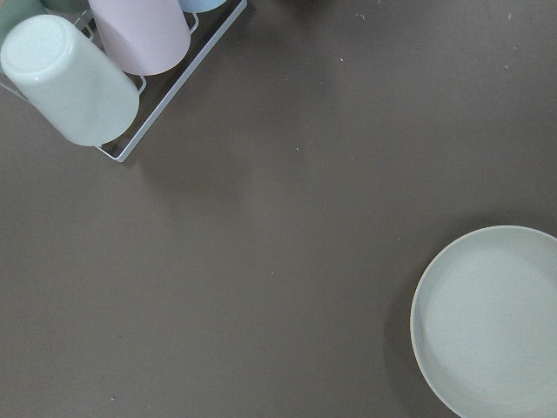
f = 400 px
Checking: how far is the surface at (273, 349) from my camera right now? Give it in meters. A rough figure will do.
approximately 0.41m
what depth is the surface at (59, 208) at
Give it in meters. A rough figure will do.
approximately 0.42m
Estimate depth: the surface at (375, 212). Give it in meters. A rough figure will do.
approximately 0.43m
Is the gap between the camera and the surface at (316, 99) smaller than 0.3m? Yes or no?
no
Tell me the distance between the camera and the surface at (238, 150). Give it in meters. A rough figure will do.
approximately 0.43m
